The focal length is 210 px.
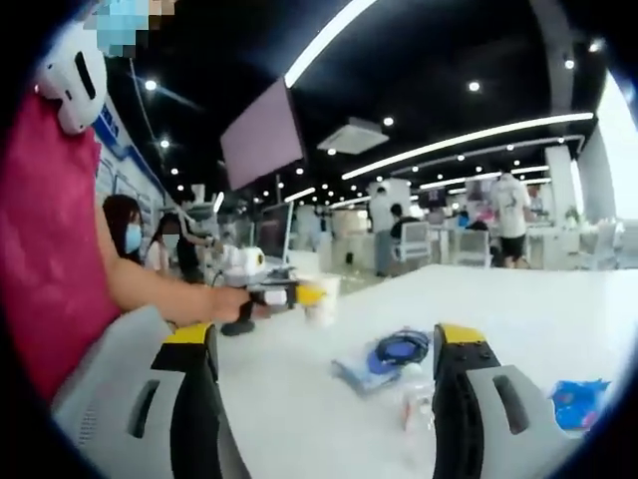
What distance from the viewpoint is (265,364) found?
0.36m

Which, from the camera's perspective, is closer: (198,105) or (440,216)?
(198,105)

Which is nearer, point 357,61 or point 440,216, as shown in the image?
point 357,61

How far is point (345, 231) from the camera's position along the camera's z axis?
522.6cm

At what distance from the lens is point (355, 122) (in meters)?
2.95

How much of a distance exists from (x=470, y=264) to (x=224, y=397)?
2722 mm

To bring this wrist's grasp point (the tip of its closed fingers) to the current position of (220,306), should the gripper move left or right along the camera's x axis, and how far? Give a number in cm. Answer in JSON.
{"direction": "left", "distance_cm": 18.8}

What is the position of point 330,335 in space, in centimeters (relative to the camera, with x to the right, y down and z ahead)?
(1.6, 25.0, 48.3)

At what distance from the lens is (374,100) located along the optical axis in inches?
102.62

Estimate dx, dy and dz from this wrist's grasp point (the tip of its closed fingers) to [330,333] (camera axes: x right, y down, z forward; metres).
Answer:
(0.005, 0.195, 0.367)

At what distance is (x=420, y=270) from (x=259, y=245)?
0.84 meters

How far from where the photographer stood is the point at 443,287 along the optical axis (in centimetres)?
71.9

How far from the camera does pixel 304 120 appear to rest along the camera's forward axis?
10.070 feet

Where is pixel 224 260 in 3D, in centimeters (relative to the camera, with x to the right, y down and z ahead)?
(-16.8, 4.4, 32.9)

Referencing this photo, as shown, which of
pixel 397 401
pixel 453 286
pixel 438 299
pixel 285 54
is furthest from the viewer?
pixel 285 54

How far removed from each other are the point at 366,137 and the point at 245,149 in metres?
2.88

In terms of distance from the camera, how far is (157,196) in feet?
11.52

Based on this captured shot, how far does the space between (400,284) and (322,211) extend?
4464mm

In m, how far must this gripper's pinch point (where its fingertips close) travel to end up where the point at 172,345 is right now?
0.10

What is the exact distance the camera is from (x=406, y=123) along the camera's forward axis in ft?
10.50

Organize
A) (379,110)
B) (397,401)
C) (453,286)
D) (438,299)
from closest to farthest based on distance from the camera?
(397,401) → (438,299) → (453,286) → (379,110)

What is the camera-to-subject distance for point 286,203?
2.683 feet

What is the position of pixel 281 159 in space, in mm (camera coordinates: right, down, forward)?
(-154, -275, 726)

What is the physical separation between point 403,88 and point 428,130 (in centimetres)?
144.5

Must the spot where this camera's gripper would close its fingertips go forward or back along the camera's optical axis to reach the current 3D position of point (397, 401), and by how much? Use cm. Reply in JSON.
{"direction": "forward", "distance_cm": 10.1}

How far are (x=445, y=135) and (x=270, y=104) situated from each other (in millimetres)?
4152

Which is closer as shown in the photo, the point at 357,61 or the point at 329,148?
the point at 357,61
